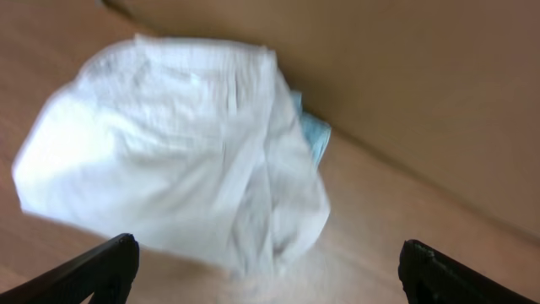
(1) Quick one: depth of the grey-blue garment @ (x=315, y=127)? Give it in centimeters. Answer in a sentence.
Solution: It's 37.2 cm away.
(2) Gripper aimed at the grey-blue garment, within 4 cm? Yes or no?
Solution: no
